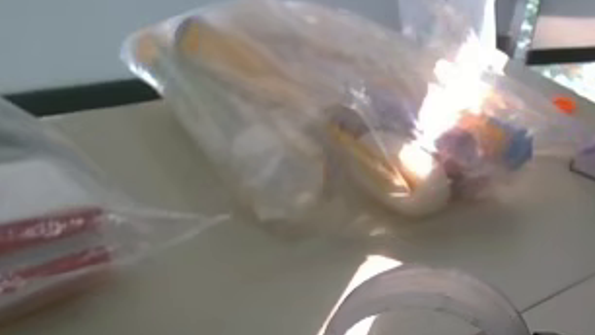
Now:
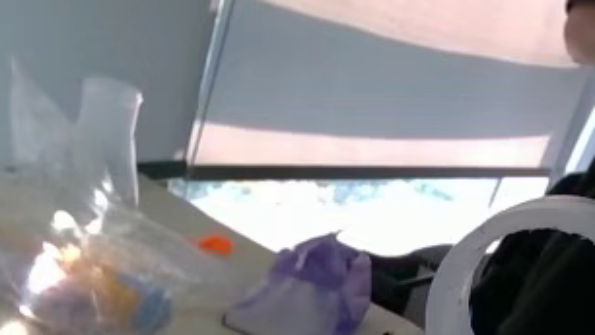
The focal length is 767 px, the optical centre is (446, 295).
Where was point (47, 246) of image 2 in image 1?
[436, 93]
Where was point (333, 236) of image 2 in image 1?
out of view
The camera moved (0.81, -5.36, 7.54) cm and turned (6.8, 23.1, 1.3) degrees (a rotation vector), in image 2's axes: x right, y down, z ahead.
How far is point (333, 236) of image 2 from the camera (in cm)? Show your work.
Match in image 1: out of view, so can't triangulate
Estimated depth ≈ 67.2 cm
